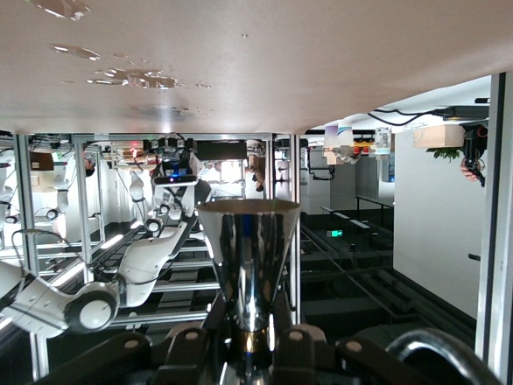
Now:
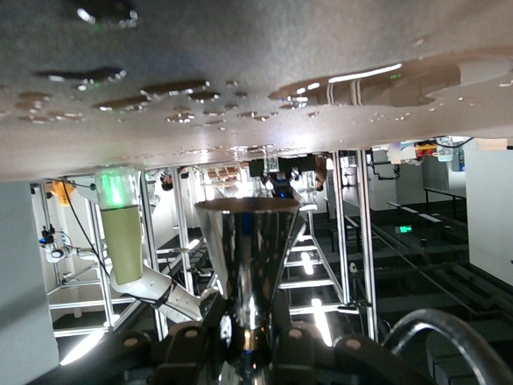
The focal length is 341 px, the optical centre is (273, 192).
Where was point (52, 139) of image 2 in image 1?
out of view
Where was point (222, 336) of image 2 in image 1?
moved
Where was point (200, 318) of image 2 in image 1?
[61, 326]
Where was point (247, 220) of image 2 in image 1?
moved
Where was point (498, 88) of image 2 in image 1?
out of view
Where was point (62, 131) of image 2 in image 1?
out of view
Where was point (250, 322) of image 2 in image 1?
moved
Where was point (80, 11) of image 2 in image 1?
out of view
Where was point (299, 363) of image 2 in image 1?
on the gripper
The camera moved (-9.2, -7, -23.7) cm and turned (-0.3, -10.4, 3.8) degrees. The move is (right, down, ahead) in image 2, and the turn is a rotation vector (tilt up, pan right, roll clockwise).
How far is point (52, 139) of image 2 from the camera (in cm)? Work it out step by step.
In image 1: out of view, so can't triangulate
Estimated depth ≈ 16.4 cm
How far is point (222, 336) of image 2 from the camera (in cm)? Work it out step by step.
In image 1: it moved, so can't triangulate
Estimated depth ≈ 13.1 cm
